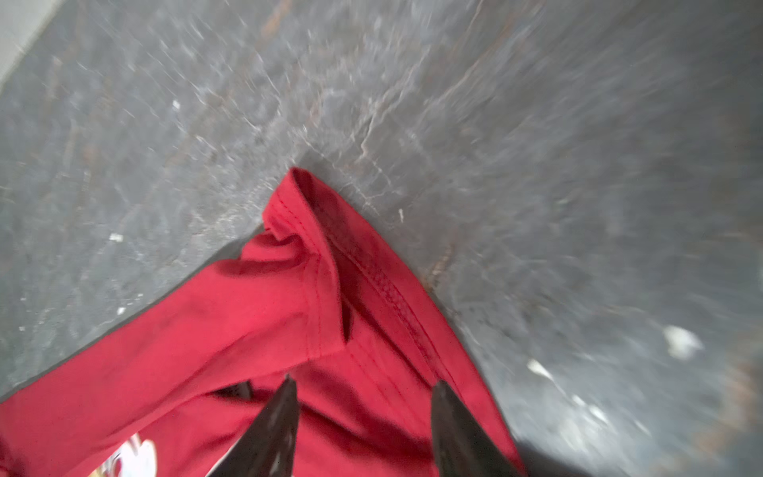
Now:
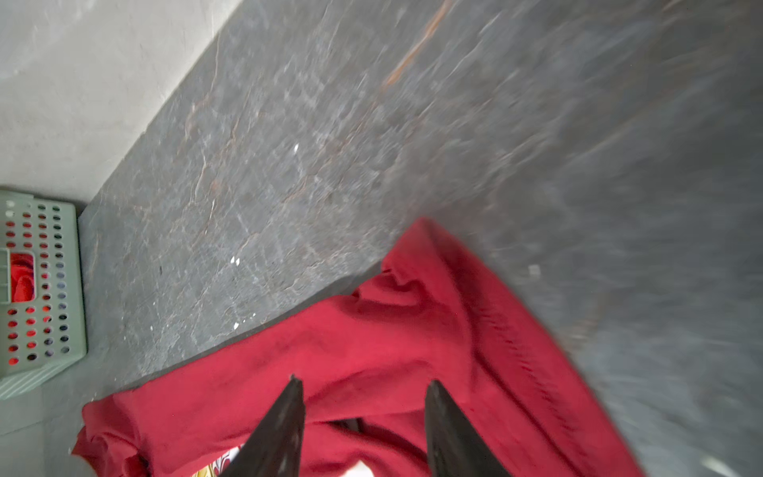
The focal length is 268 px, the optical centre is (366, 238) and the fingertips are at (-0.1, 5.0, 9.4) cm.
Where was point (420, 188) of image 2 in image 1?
[300, 142]
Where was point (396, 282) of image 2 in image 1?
[275, 238]
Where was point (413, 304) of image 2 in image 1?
[289, 258]
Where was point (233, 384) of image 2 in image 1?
[114, 374]
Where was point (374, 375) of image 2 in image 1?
[256, 336]
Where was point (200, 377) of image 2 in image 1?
[79, 374]
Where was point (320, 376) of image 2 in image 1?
[206, 347]
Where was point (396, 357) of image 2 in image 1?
[276, 313]
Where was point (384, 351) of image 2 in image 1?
[264, 309]
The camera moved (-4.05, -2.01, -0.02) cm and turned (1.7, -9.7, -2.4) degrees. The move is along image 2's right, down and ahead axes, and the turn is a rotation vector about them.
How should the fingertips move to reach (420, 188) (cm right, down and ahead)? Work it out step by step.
Match in image 1: (300, 142)
Lens distortion: small
Without the rotation = (300, 142) rotated by (-1.7, 9.7, 2.4) degrees = (351, 152)
Disparity in x = 351 - 420 = -69 px
Pixels from centre = 351 - 366 = -15 px
Depth = (focal length × move right - pixels from centre × move ahead) / disparity = (268 × (-4.05) - (-15) × (-0.02)) / (-69) = (-1085.4 - 0.3) / (-69) = -1085.7 / (-69) = 15.7 cm
Right of the camera = (x - centre x) × depth / focal length = (420 - 366) × 15.7 / 268 = 3.2 cm
Down from the camera = (y - centre y) × depth / focal length = (188 - 238) × 15.7 / 268 = -2.9 cm
Offset = (right, down, depth) - fingertips = (3.2, -2.9, 15.7) - (-0.1, 5.0, 9.4) = (3.3, -7.9, 6.3) cm
Between the fingers? no
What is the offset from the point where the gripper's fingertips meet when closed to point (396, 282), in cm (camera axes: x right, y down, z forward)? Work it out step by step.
Match in image 1: (275, 238)
Lens distortion: small
Without the rotation = (275, 238) rotated by (-1.7, 9.7, 2.4) degrees = (323, 243)
Disparity in x = 323 - 396 = -73 px
Pixels from centre = 323 - 366 = -43 px
Depth = (focal length × move right - pixels from centre × move ahead) / disparity = (268 × (-4.05) - (-43) × (-0.02)) / (-73) = (-1085.4 - 0.86) / (-73) = -1086.26 / (-73) = 14.9 cm
Right of the camera = (x - centre x) × depth / focal length = (396 - 366) × 14.9 / 268 = 1.7 cm
Down from the camera = (y - centre y) × depth / focal length = (282 - 238) × 14.9 / 268 = 2.4 cm
Offset = (right, down, depth) - fingertips = (1.7, 2.4, 14.9) - (-0.1, 5.0, 9.4) = (1.8, -2.6, 5.5) cm
Between the fingers? no
